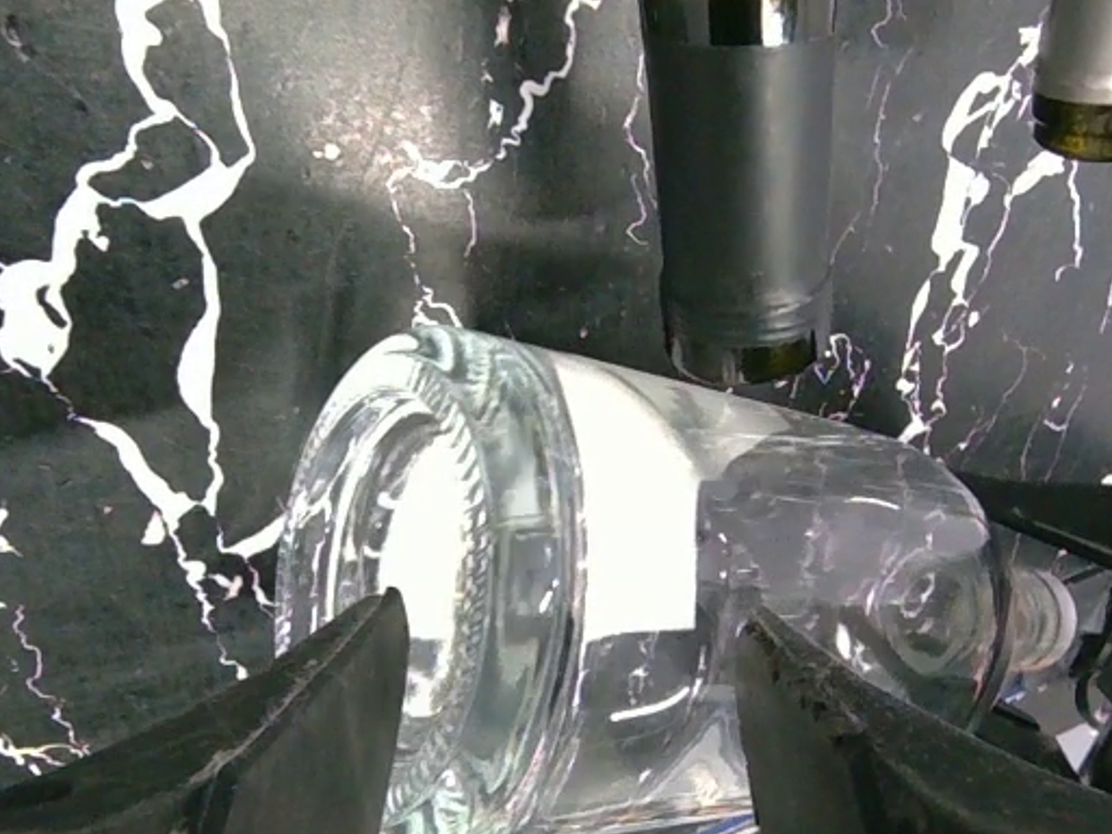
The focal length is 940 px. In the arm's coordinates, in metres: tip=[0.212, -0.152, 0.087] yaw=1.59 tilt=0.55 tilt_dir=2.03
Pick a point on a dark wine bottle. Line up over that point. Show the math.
Dark wine bottle: pixel (738, 16)
Where the gripper would land: (562, 601)
Gap right in the image: about 0.036 m
Gap up in the image: about 0.079 m
Image right, in the arm's axes = (cos(yaw), sin(yaw)) = (cos(1.59), sin(1.59)) = (-0.019, 1.000)
Image up, in the arm's axes = (-sin(yaw), cos(yaw)) = (-1.000, -0.019)
Move = gap right * image right + gap up * image up = 0.036 * (-0.019, 1.000) + 0.079 * (-1.000, -0.019) = (-0.080, 0.034) m
Goal = tip + move = (0.212, -0.152) + (-0.080, 0.034) = (0.132, -0.118) m
Distance to move = sqrt((-0.080)^2 + 0.034^2) = 0.087 m
Lined up already (within 0.02 m)? 0.087 >= 0.02, so no
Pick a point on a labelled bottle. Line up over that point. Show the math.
Labelled bottle: pixel (584, 503)
Where the gripper would land: (562, 601)
Gap right in the image: about 0.002 m
Gap up in the image: about 0.020 m
Image right, in the arm's axes = (cos(yaw), sin(yaw)) = (cos(1.59), sin(1.59)) = (-0.019, 1.000)
Image up, in the arm's axes = (-sin(yaw), cos(yaw)) = (-1.000, -0.019)
Move = gap right * image right + gap up * image up = 0.002 * (-0.019, 1.000) + 0.020 * (-1.000, -0.019) = (-0.020, 0.002) m
Goal = tip + move = (0.212, -0.152) + (-0.020, 0.002) = (0.192, -0.150) m
Distance to move = sqrt((-0.020)^2 + 0.002^2) = 0.02010 m
Lined up already (within 0.02 m)? 0.02010 >= 0.02, so no
